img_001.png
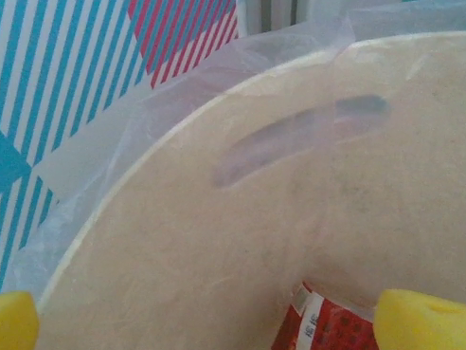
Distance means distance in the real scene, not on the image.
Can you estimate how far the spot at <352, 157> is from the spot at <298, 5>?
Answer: I'd say 127 mm.
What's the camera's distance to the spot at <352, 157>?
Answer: 197 mm or so.
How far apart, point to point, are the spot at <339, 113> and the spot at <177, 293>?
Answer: About 109 mm apart.
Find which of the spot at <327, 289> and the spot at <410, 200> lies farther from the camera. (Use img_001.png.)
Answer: The spot at <327, 289> sits farther back.
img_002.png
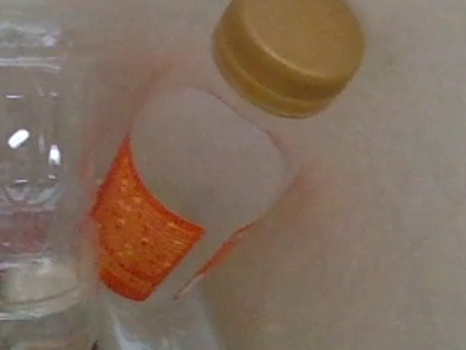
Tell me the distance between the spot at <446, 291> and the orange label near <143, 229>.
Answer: 100 mm or so.
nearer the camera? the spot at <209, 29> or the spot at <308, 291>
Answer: Looks like the spot at <209, 29>.
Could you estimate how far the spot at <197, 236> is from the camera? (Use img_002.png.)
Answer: I'd estimate 226 mm.
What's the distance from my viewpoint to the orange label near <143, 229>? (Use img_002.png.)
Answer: Approximately 233 mm.
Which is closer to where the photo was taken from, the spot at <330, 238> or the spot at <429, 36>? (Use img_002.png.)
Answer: The closer one is the spot at <429, 36>.
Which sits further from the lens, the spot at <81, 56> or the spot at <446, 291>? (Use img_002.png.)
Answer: It would be the spot at <81, 56>.
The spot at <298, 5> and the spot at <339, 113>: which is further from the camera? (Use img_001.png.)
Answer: That's the spot at <298, 5>.
